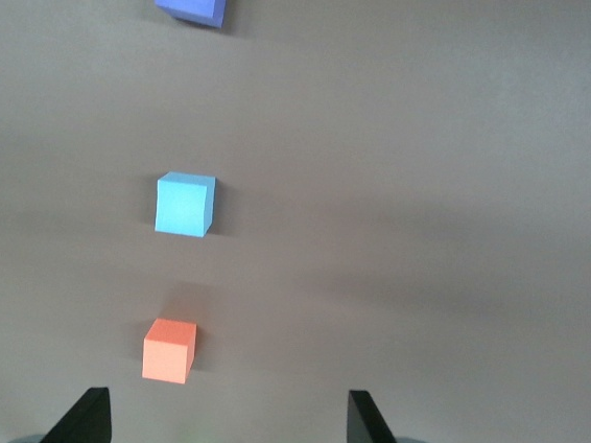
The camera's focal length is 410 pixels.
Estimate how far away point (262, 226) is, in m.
0.538
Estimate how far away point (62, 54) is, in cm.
47.4
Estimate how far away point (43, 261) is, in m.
0.573
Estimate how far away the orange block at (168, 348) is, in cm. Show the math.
Physical size ≈ 8.4 cm
Edges: (164, 380), (173, 320)
Apparent size = √((173 - 164)² + (380 - 320)²) = 61 px
Distance from the camera = focal length · physical size / apparent size = 410 · 8.4 / 61 = 56.5 cm
